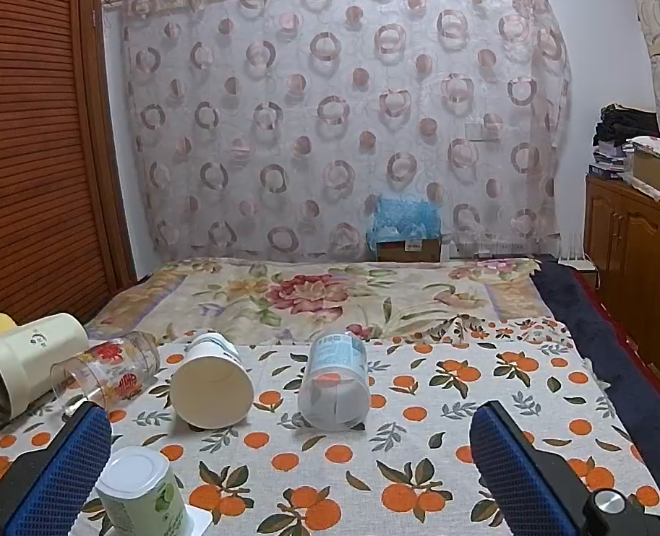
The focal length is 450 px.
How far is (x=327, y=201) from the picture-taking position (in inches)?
88.98

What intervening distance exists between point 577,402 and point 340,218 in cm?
197.0

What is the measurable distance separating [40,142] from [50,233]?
0.909 feet

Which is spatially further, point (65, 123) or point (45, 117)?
point (65, 123)

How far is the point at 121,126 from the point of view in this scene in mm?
2200

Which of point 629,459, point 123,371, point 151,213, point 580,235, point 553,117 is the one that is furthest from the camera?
point 151,213

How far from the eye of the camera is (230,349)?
1.344 feet

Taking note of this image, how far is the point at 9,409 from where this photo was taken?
0.363 m

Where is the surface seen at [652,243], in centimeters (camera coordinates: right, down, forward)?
(128.4, -10.9, 142.5)

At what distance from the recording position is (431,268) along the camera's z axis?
1532 mm

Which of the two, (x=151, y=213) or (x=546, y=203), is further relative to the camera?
(x=151, y=213)

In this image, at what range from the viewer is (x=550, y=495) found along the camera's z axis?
7.1 centimetres

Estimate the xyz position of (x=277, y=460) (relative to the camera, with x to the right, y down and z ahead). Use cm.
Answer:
(-3.9, 15.0, 32.2)

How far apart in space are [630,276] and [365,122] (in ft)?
4.745

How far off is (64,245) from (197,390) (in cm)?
110.3

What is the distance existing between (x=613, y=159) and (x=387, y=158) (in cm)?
115.5

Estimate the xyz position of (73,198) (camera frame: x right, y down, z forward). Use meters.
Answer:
(-0.804, -0.228, 1.229)

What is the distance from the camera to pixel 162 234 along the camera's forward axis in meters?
2.407

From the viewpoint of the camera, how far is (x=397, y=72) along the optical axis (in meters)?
2.021

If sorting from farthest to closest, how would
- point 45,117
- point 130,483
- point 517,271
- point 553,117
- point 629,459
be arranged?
point 553,117 → point 517,271 → point 45,117 → point 629,459 → point 130,483

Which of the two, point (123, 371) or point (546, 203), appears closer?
point (123, 371)

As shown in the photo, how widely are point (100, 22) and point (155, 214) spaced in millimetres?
1195

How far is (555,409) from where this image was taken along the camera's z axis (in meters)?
0.346
